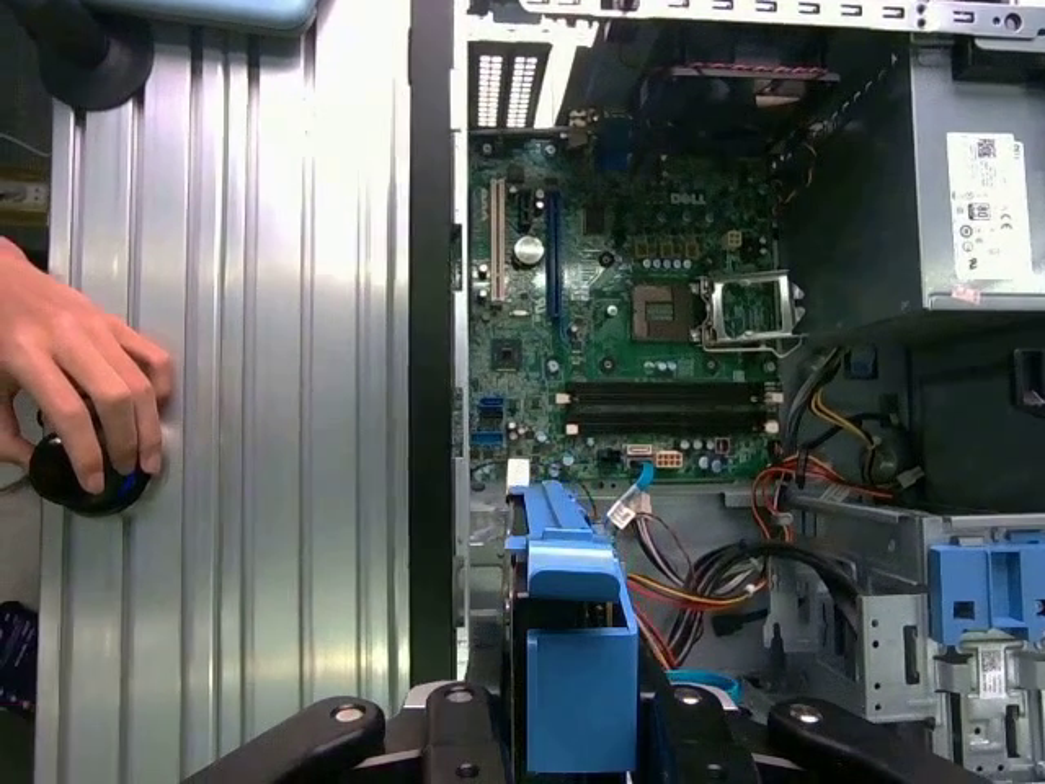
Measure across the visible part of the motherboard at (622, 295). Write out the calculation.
Real span ~ 22.4 cm
Endpoints: (622, 167), (622, 477)
Span in the image = 477 - 167 = 310 px
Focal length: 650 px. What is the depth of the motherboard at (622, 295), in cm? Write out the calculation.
Distance from the camera = focal length * real span / span in the image = 650 * 22.4 / 310 = 47.0 cm
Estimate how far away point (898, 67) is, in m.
0.344
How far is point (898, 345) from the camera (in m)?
0.469
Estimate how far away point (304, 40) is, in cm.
47.1
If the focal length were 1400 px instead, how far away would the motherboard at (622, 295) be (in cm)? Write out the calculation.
Distance from the camera = focal length * real span / span in the image = 1400 * 22.4 / 310 = 101.2 cm
